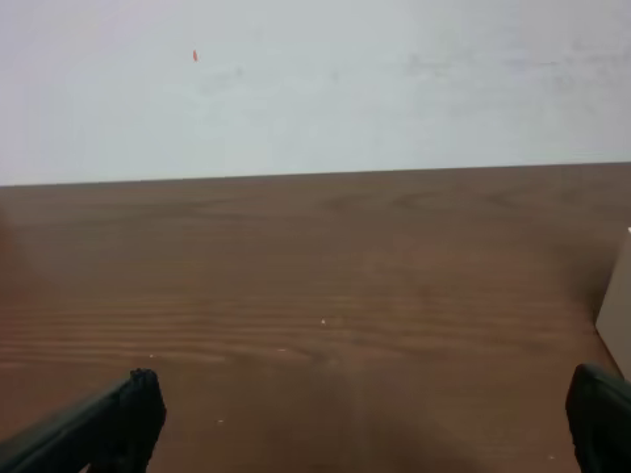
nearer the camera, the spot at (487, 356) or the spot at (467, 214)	spot at (487, 356)
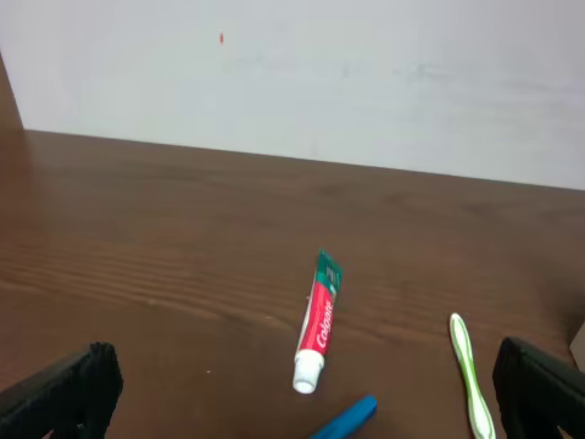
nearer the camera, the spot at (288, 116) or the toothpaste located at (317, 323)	toothpaste located at (317, 323)
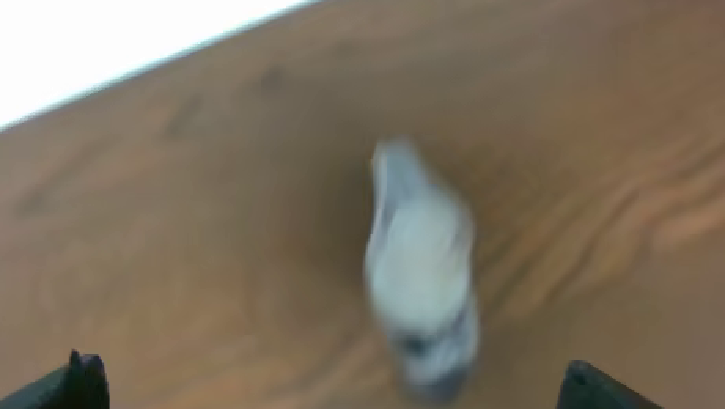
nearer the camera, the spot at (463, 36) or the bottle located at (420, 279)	bottle located at (420, 279)
